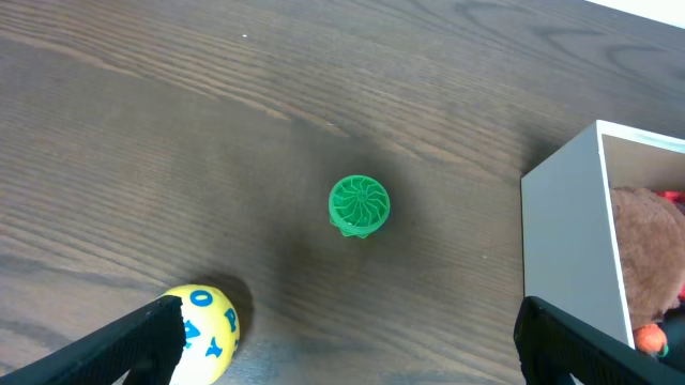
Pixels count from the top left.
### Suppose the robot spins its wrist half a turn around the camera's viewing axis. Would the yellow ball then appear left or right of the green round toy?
Right.

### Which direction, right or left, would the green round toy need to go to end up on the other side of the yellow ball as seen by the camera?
Left.

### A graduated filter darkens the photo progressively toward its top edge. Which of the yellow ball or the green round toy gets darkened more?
The green round toy.

